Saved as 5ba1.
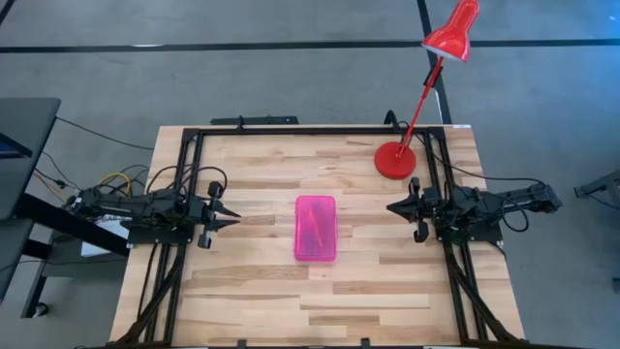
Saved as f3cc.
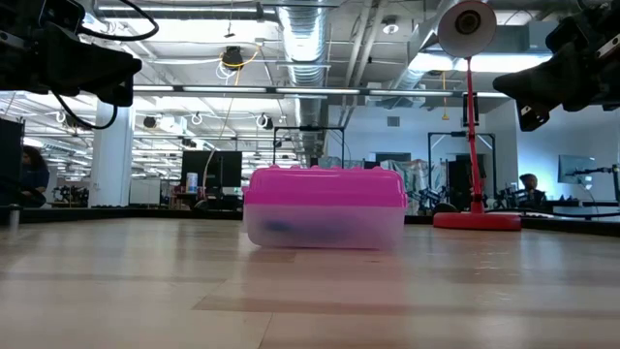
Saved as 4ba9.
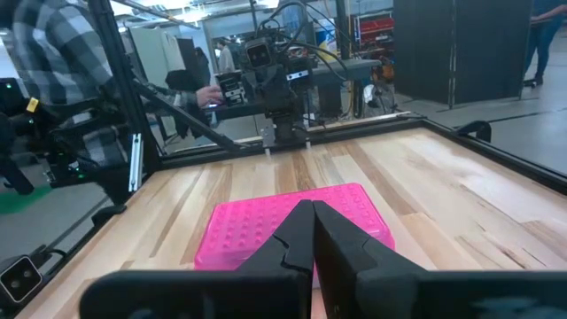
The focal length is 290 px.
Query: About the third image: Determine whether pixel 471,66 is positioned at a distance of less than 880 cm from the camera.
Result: yes
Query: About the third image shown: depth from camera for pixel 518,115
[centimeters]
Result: 325.0
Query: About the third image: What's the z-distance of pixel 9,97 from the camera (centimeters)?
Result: 66.9
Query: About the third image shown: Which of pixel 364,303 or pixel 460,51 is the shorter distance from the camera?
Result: pixel 364,303
